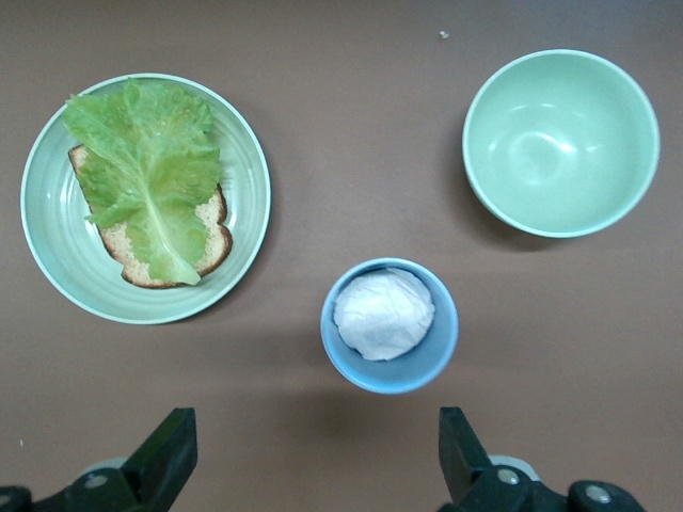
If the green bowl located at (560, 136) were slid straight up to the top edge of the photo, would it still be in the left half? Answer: No.
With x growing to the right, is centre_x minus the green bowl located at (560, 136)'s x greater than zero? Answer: No.
